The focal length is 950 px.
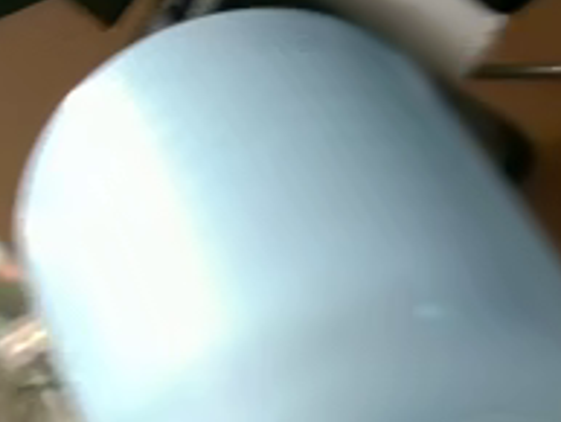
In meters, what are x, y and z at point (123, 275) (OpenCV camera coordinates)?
(-0.020, 0.009, 0.128)

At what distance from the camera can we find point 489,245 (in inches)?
4.56

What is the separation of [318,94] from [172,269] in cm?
3.5

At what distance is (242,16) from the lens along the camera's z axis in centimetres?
15.6

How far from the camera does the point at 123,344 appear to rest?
0.402ft

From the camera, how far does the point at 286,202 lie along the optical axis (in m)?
0.120

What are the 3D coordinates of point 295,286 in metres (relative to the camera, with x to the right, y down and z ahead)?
(0.002, 0.009, 0.110)

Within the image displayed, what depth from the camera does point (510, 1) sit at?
215mm

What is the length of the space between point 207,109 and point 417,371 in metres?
0.055

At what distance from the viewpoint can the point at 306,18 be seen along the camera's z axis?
15.9 centimetres

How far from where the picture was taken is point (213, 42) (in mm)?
150

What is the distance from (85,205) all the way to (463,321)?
0.200 ft

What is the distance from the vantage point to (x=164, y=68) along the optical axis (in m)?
0.148

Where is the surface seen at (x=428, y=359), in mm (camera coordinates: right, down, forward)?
(16, 16, 100)

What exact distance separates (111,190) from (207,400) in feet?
0.133

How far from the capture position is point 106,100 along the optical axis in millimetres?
149

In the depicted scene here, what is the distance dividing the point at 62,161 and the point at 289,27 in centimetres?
4.0
